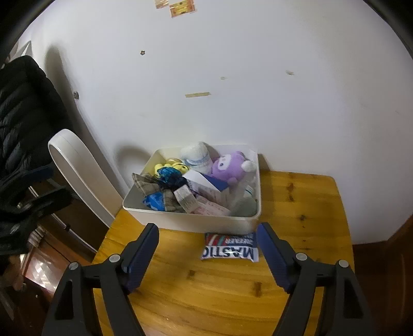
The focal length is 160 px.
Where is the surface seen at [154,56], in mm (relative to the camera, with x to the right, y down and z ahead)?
(-141, -320, 314)

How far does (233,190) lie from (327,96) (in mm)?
342

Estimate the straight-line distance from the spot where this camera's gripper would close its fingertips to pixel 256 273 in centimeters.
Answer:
22.6

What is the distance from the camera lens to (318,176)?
0.41 m

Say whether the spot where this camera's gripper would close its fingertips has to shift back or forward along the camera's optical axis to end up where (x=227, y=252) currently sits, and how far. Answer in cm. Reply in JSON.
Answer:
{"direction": "forward", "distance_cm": 15.7}

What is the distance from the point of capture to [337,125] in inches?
11.92

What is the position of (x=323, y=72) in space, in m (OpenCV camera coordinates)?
(0.268, -0.245, 0.230)

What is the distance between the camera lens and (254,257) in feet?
0.89

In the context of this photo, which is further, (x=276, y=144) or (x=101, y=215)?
(x=101, y=215)

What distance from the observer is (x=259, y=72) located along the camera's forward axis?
0.957ft

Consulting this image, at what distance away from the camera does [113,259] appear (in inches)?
2.64

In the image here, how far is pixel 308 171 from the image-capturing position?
1.404 feet

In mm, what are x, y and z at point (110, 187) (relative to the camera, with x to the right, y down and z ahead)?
(-305, 29, 439)

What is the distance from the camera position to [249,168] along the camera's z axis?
1.201 feet

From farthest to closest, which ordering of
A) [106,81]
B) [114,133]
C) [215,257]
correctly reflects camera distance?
[114,133] → [106,81] → [215,257]

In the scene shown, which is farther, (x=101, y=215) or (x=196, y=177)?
(x=101, y=215)

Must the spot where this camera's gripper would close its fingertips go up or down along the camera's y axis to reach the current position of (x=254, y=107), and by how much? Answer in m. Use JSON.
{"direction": "up", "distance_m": 0.213}

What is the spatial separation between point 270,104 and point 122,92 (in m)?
0.45

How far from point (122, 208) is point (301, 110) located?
1.960ft

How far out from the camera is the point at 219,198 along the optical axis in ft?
1.18

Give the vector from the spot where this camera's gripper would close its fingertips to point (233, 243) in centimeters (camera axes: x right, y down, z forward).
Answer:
(4.9, 9.1, 16.2)

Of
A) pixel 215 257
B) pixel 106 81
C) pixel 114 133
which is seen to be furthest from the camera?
pixel 114 133

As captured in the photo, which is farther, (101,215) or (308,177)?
(101,215)

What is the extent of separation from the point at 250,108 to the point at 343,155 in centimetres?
32.0

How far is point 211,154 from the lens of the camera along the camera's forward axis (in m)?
0.49

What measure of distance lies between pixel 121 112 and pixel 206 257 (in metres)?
0.52

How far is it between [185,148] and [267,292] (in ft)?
1.27
